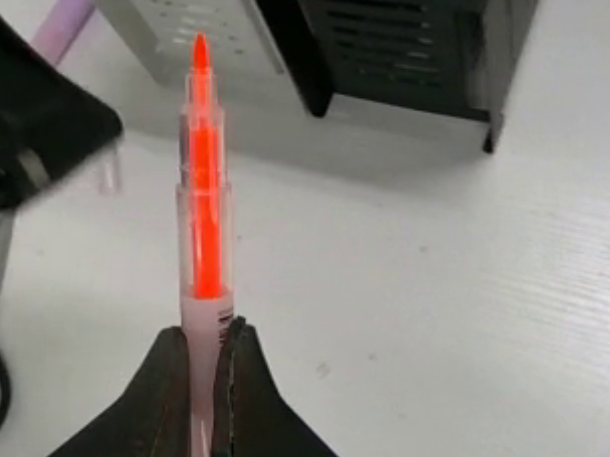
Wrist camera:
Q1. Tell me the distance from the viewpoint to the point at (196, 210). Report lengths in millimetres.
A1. 134 mm

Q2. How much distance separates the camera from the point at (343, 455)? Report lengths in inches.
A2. 15.8 in

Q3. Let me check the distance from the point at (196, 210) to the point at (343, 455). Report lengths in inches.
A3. 11.6 in

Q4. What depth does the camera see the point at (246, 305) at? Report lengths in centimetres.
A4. 44.2 cm

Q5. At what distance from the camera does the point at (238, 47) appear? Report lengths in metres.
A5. 0.446 m

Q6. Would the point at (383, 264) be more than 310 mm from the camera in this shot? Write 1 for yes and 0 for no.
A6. 1

